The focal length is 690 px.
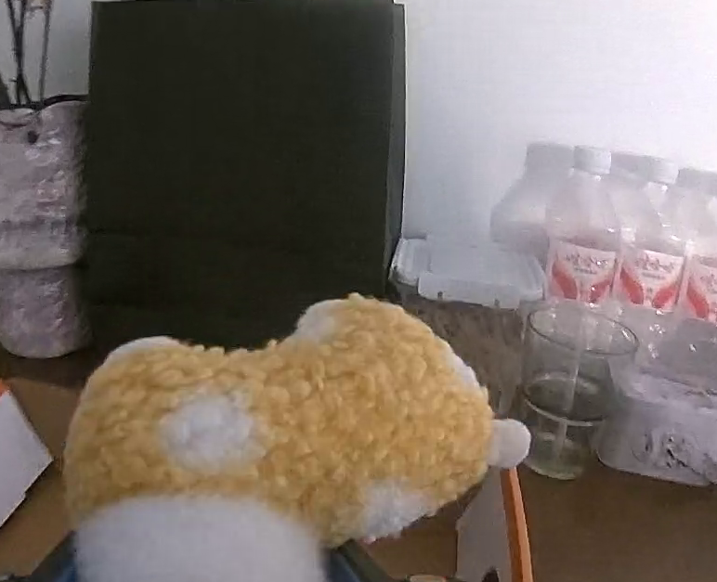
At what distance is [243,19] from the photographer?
49.2 cm

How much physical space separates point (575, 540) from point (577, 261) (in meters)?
0.225

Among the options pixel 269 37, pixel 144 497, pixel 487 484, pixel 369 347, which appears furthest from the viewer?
pixel 269 37

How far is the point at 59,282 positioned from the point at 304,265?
0.241 meters

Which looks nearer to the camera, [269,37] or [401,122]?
[269,37]

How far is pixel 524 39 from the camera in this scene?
55.7cm

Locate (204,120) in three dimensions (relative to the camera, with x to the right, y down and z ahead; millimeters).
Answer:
(-114, -134, 515)

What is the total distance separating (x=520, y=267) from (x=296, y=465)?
458 millimetres

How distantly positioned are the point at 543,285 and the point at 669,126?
194 millimetres

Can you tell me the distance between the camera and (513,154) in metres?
0.593

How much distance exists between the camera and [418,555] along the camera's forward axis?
39.7cm

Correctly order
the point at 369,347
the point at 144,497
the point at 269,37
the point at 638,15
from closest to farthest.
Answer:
the point at 144,497
the point at 369,347
the point at 269,37
the point at 638,15

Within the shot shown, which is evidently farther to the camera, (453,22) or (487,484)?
(453,22)

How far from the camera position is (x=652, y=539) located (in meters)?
0.432

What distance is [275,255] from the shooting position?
20.98 inches

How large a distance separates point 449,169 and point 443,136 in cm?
2.9

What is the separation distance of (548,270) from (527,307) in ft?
0.191

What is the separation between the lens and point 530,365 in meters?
0.533

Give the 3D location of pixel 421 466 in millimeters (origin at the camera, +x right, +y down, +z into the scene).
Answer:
(13, 35, 138)

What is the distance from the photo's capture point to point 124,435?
0.397 ft

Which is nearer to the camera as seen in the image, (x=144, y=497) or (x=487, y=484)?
(x=144, y=497)

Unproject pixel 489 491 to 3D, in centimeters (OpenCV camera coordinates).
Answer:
(7.9, 11.2, 38.3)

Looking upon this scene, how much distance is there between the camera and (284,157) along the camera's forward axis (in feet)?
1.672
